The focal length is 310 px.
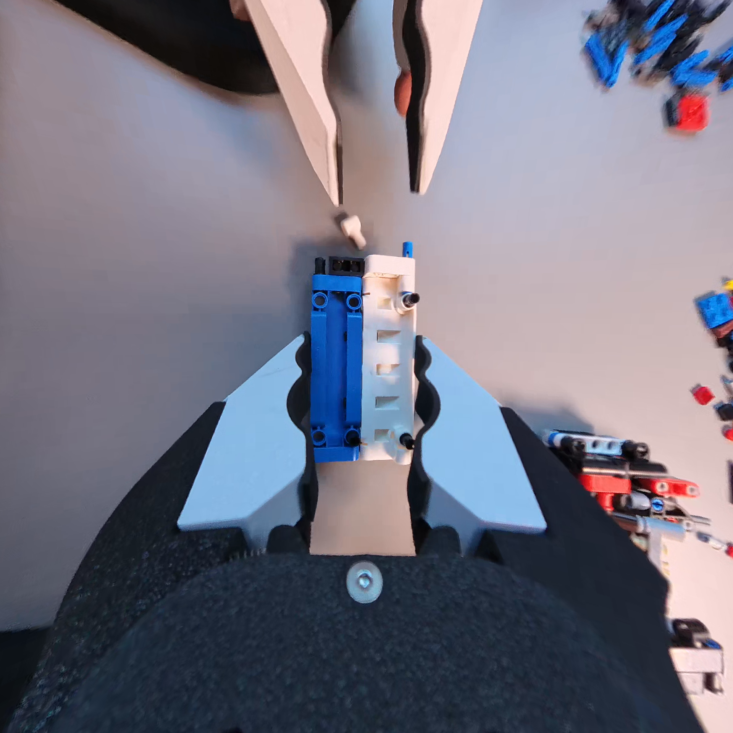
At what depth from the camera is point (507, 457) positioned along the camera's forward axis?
0.076 meters

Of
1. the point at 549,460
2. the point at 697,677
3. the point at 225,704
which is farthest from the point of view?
the point at 697,677

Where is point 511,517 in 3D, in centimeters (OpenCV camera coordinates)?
(3.0, 3.1, 6.3)

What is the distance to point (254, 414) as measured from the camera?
0.088 m

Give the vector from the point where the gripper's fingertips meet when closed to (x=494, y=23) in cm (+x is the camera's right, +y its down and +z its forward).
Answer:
(7.3, -18.2, 2.4)

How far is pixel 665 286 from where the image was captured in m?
0.180

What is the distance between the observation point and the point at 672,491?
0.471 feet

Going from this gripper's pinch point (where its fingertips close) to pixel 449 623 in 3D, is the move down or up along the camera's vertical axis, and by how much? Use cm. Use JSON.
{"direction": "down", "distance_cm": 5.2}

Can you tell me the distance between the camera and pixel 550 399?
0.170 m

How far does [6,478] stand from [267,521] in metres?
0.164

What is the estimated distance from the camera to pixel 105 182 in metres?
0.152

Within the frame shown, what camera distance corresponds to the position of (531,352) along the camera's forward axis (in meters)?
0.170

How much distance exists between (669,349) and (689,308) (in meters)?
0.028

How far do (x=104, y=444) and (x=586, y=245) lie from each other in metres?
0.274

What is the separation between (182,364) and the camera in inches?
5.98

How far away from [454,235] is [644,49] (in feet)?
0.541

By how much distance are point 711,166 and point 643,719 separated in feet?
0.926

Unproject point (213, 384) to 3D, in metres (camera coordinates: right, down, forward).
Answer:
(-0.076, 0.009, 0.153)

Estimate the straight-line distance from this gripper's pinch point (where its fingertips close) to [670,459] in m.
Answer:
0.187

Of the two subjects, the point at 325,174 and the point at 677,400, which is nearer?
the point at 325,174

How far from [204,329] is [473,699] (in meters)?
0.161

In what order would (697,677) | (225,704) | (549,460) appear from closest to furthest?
(225,704) < (549,460) < (697,677)

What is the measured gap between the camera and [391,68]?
0.556 ft

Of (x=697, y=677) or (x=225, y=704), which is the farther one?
(x=697, y=677)

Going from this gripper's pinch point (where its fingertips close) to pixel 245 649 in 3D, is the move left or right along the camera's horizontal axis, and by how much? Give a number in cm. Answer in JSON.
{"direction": "left", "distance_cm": 1.7}

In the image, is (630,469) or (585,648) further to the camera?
(630,469)

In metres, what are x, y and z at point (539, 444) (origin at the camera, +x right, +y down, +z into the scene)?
(0.045, 0.020, 0.079)
